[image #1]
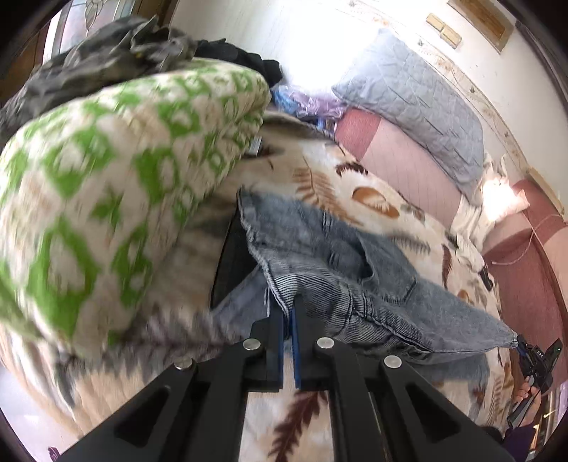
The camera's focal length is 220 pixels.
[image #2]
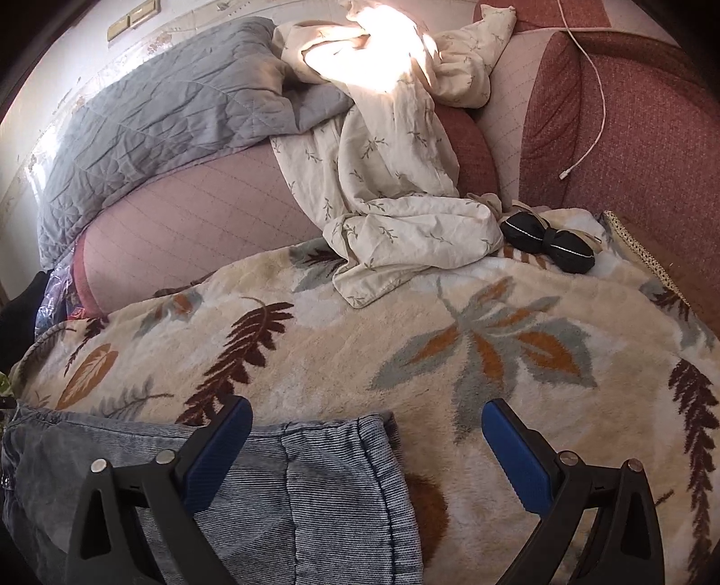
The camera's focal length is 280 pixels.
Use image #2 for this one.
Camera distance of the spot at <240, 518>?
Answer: 11.3 centimeters.
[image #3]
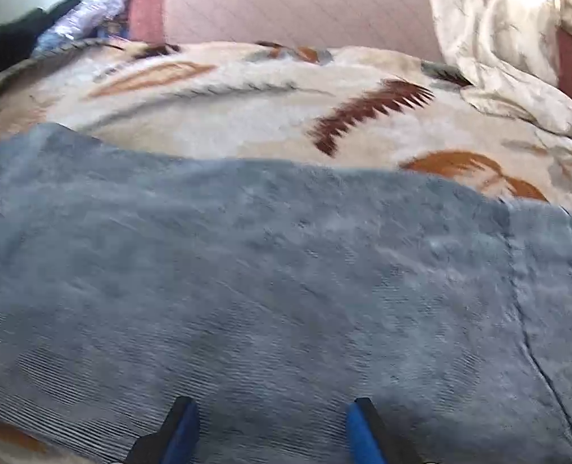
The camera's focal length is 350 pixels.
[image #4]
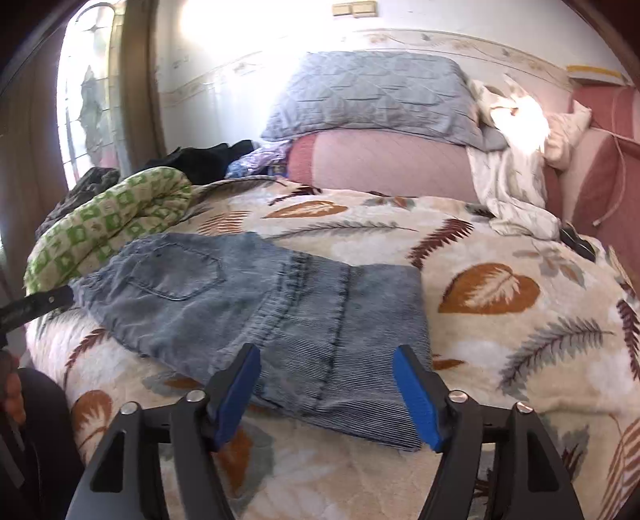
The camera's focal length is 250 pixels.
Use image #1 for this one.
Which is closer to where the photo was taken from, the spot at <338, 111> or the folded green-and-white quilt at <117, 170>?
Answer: The folded green-and-white quilt at <117, 170> is in front.
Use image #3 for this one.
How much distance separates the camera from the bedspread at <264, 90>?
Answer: It's about 34.0 centimeters away.
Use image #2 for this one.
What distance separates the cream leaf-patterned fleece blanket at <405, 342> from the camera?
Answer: The camera is 20.1 centimeters from the cream leaf-patterned fleece blanket at <405, 342>.
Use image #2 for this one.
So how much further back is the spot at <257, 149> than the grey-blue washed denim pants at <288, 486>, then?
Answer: Around 16.5 centimeters deeper.
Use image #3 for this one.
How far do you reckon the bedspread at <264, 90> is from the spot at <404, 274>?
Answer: ~26.2 centimeters
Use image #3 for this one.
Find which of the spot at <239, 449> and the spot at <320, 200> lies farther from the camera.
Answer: The spot at <320, 200>, by depth.
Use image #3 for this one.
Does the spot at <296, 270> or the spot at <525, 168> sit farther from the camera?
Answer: The spot at <525, 168> is farther.
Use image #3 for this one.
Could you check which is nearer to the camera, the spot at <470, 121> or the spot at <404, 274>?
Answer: The spot at <404, 274> sits closer.
